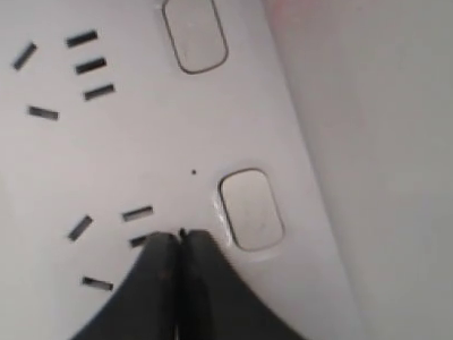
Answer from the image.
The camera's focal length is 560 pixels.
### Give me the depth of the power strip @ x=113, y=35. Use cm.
11.6 centimetres.

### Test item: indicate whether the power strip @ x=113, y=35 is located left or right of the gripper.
Left.

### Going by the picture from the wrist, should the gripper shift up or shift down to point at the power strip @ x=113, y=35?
Up.

